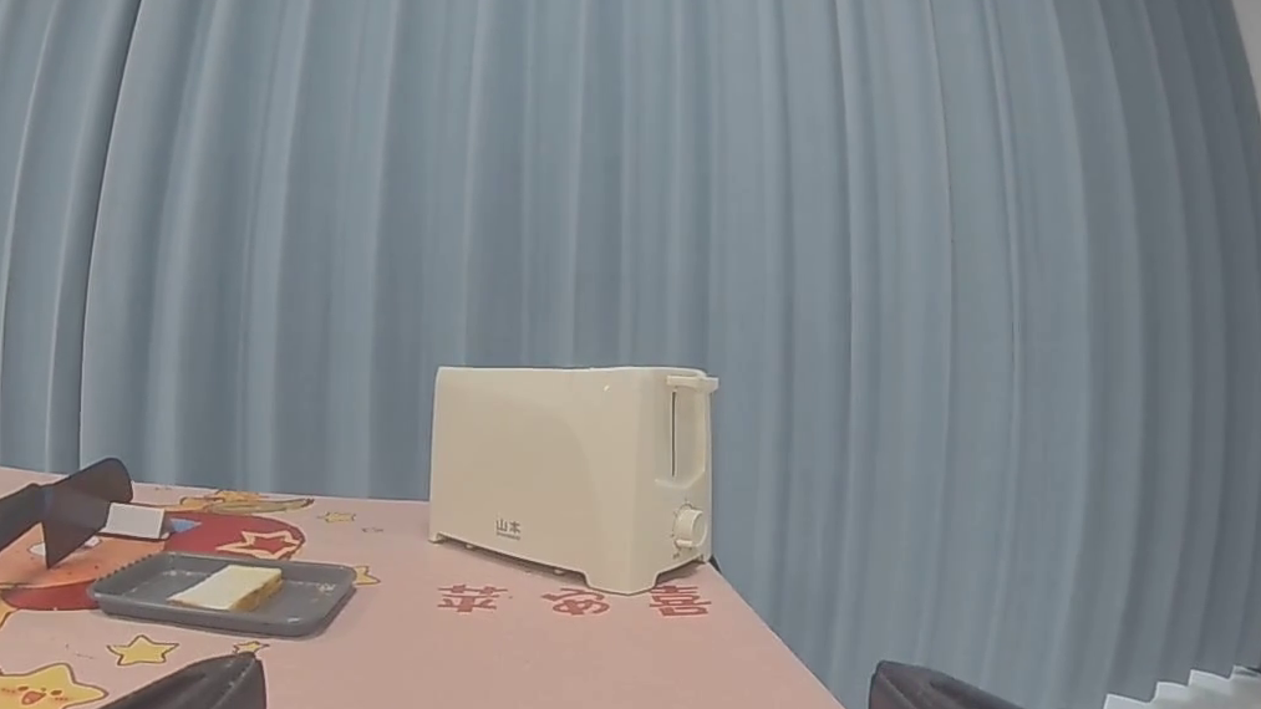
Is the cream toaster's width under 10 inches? yep
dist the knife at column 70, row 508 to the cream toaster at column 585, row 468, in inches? 15.7 inches
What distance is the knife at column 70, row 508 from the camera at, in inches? 16.4 inches
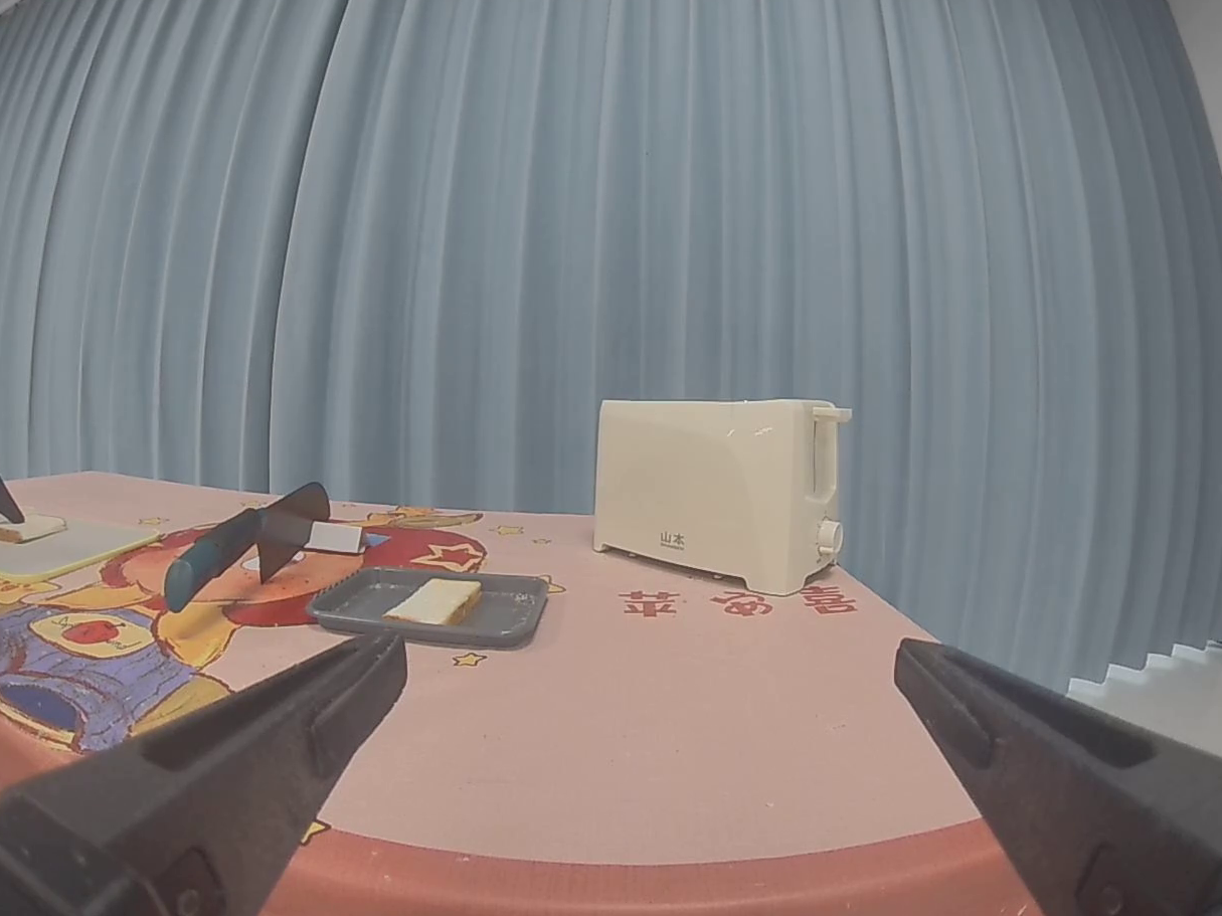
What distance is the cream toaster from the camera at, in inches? 17.6 inches
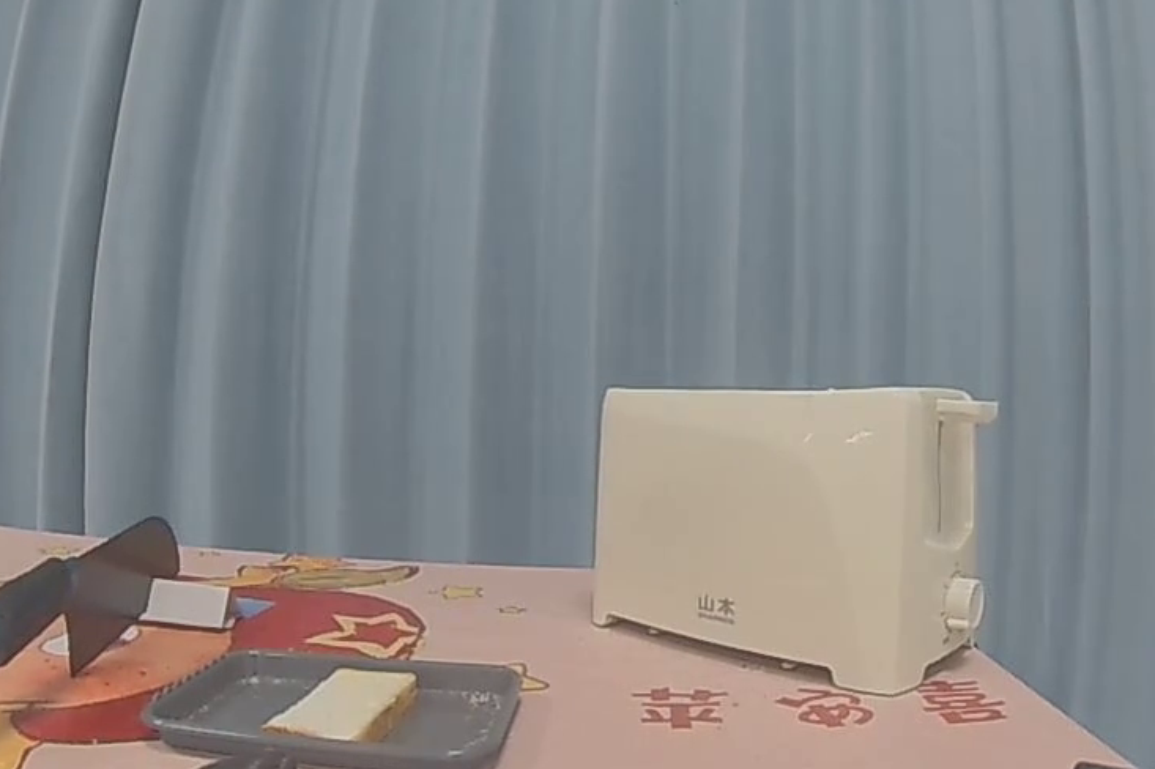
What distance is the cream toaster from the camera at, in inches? 17.3 inches
